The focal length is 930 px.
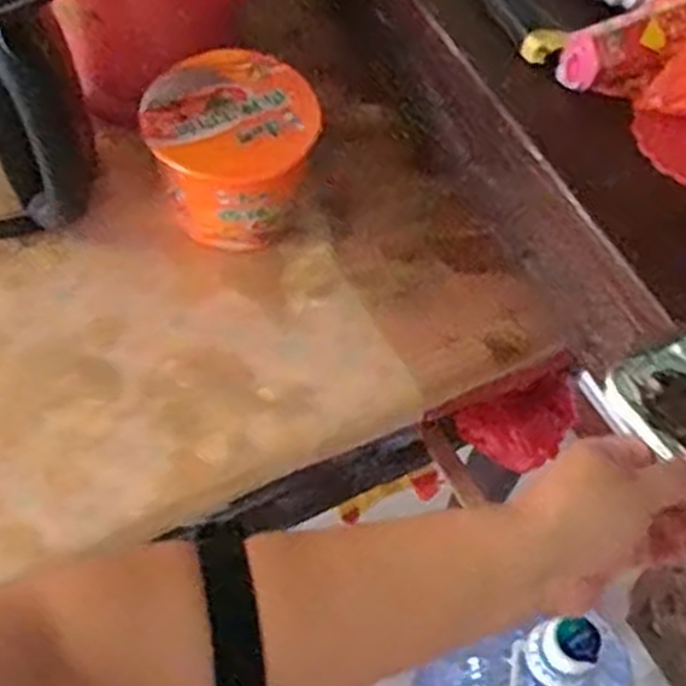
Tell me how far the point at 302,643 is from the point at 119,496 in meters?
0.318

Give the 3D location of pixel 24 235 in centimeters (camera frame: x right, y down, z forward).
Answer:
(-26.1, -8.8, 75.9)

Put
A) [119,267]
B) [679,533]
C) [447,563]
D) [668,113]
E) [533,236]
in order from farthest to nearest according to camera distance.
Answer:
[119,267], [533,236], [668,113], [679,533], [447,563]

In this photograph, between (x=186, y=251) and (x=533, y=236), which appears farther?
(x=186, y=251)

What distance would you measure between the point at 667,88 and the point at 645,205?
0.129 metres

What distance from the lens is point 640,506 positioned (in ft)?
1.439

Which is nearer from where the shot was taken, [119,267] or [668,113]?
[668,113]

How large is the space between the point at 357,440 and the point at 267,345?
0.101 metres

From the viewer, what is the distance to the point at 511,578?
15.73 inches

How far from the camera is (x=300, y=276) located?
758mm

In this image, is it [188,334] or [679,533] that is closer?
[679,533]

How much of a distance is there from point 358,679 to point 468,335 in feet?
1.290

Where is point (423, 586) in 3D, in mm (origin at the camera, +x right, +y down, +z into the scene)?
(33, 101, 388)

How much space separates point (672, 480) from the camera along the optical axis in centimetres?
45.3

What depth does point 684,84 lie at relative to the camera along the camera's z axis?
577mm

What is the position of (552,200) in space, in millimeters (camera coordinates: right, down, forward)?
(151, -103, 682)

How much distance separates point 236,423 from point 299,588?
312 mm

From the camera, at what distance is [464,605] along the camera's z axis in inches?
15.62

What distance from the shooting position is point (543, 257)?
0.708m

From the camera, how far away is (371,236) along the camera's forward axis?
2.612 ft

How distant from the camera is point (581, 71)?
23.93 inches

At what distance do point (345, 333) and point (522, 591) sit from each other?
352mm

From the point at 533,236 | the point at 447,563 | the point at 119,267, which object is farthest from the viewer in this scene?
the point at 119,267
